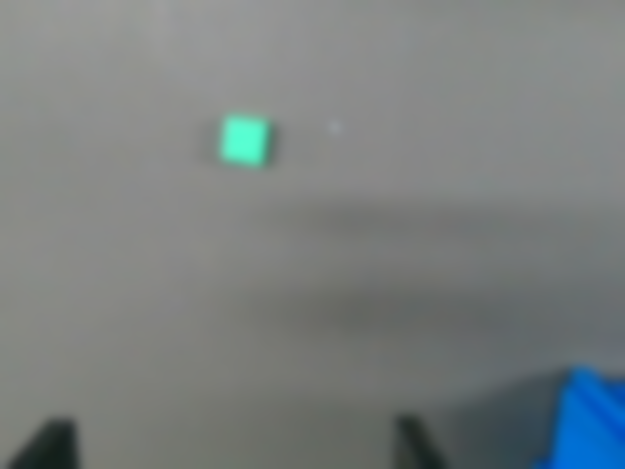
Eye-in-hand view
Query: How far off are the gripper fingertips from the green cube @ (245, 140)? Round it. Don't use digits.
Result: Fourteen inches
